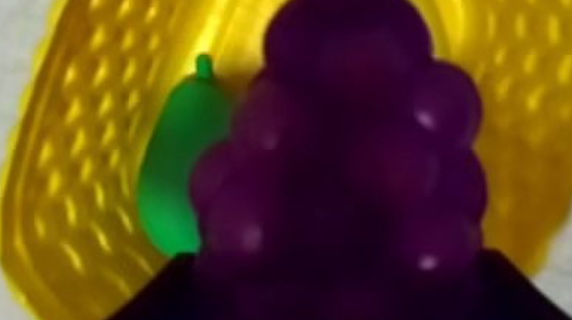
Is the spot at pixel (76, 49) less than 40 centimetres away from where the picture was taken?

yes

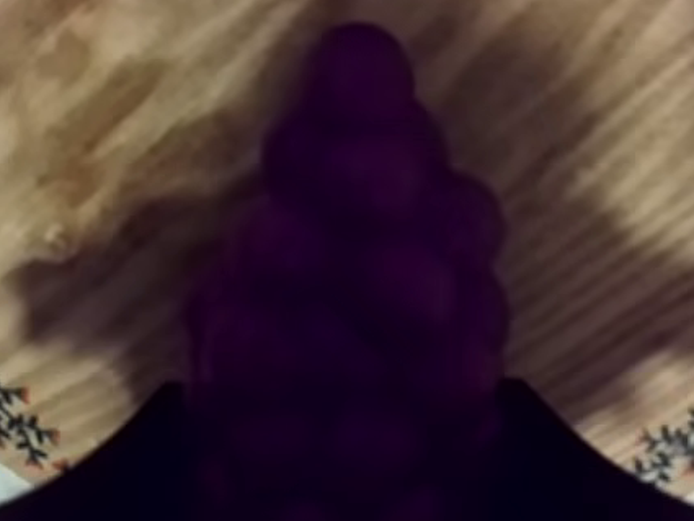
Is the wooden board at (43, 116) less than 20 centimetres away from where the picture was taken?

yes

